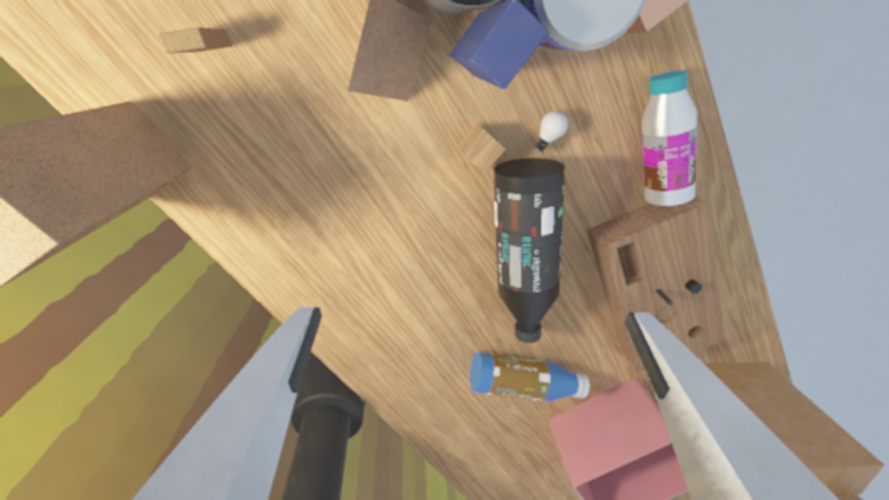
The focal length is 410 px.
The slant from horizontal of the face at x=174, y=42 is 0 deg.
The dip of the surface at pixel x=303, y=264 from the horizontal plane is 0 deg.
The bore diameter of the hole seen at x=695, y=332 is 1.8 centimeters.
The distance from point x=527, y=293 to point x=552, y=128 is 15.8 centimeters.
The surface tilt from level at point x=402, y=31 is 56 deg.
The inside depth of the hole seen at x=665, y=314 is 0.4 centimeters.
